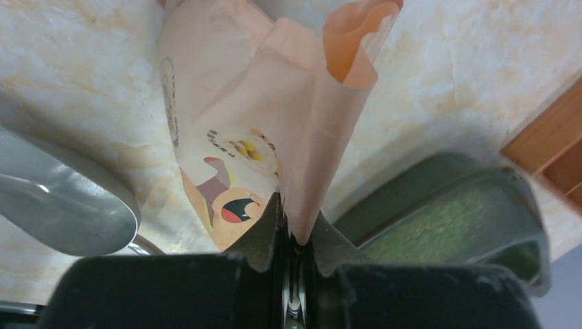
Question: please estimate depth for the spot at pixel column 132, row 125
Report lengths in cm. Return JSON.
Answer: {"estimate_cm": 24.1}

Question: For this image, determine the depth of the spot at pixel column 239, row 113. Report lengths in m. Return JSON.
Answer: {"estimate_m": 0.138}

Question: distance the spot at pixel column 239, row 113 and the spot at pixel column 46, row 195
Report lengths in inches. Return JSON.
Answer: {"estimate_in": 8.8}

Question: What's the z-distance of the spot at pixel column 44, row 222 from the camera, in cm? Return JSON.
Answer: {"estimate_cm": 24.5}

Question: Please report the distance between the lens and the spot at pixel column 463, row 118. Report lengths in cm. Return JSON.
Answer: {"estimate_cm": 31.8}

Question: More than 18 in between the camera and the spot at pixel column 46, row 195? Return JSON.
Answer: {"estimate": false}

